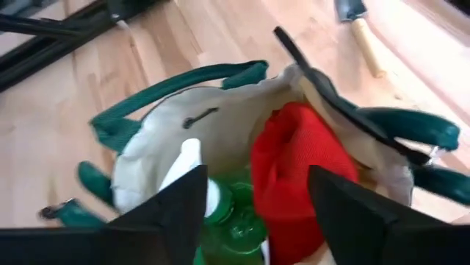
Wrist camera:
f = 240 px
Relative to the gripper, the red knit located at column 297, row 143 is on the right.
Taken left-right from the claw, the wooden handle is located 6 inches to the right.
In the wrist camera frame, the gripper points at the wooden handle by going up.
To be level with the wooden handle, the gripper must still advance 9 inches.
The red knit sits 5 inches from the camera.
